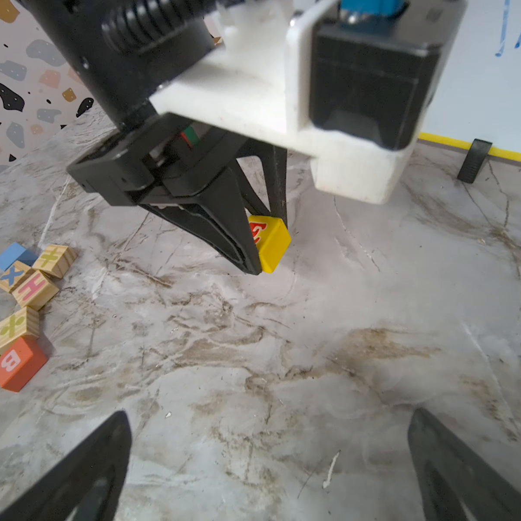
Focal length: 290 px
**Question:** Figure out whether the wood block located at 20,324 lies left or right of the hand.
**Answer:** left

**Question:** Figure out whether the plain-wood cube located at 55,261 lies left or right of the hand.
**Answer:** left

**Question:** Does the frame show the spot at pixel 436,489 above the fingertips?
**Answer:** no

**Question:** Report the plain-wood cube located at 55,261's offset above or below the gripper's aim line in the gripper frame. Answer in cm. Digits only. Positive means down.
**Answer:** 4.6

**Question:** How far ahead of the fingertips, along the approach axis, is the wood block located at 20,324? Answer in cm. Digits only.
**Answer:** 14.2

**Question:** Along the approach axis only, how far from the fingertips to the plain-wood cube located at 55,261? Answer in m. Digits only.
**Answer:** 0.197

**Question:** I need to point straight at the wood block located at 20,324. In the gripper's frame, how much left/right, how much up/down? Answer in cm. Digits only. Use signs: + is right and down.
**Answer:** -22.3, 7.6

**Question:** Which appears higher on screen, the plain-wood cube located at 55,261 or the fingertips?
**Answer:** the plain-wood cube located at 55,261

